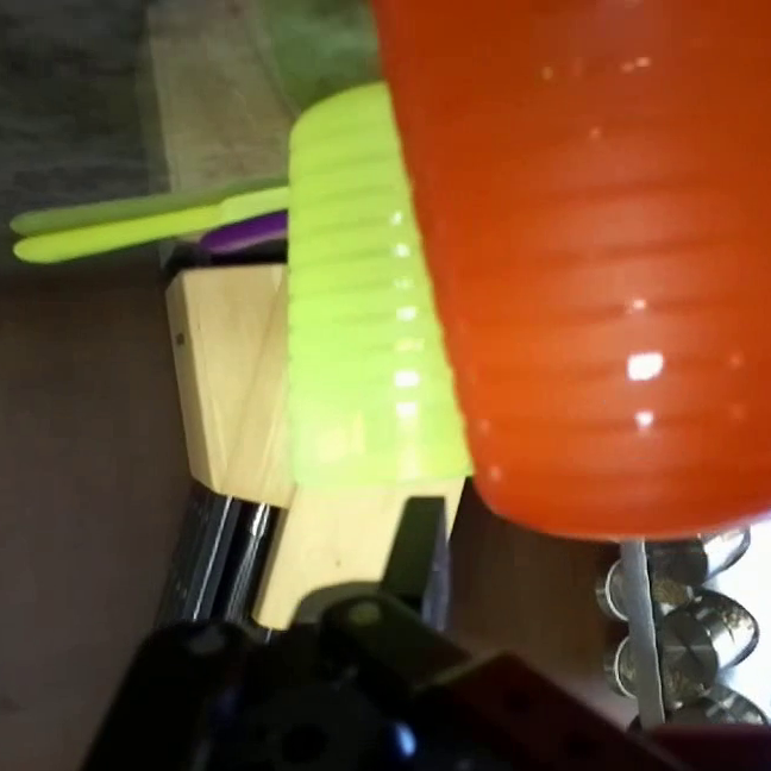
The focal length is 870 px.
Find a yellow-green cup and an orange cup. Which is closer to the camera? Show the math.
Yellow-green cup: pixel (375, 420), depth: about 18.5 cm
Orange cup: pixel (650, 138), depth: about 9.8 cm
Compare the depths: 9.8 < 18.5
Answer: orange cup
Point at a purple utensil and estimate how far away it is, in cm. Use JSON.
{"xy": [258, 230], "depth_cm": 33.1}
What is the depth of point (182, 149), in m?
0.229
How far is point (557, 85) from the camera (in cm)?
9.9
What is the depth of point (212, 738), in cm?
9.1
